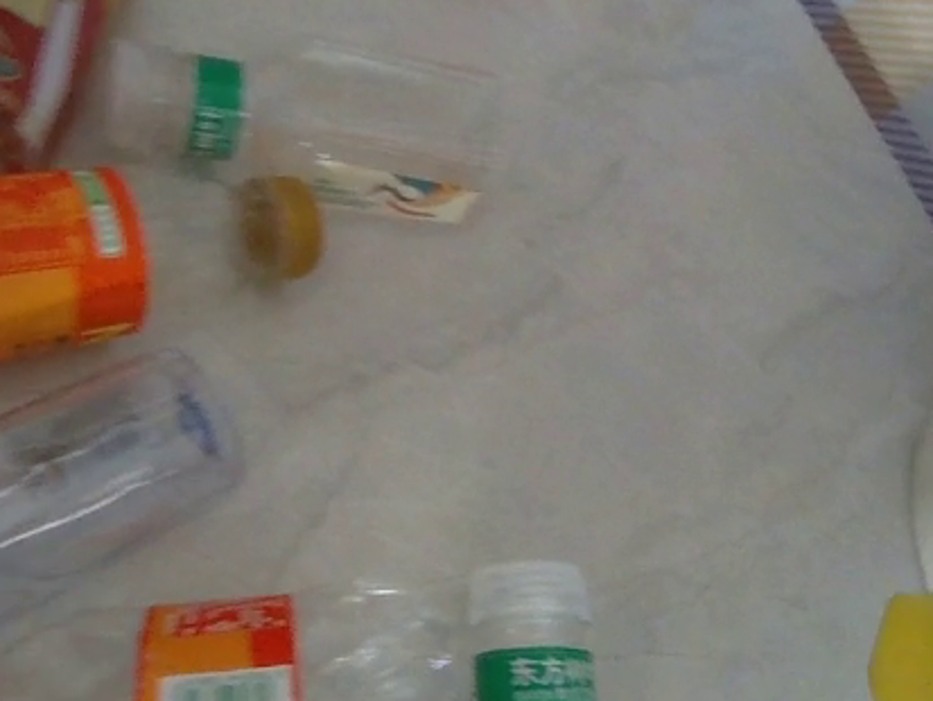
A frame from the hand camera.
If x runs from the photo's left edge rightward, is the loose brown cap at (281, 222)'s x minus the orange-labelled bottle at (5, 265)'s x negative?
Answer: No.
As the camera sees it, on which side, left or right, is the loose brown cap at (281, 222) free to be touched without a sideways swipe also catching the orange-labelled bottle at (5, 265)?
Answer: Right.
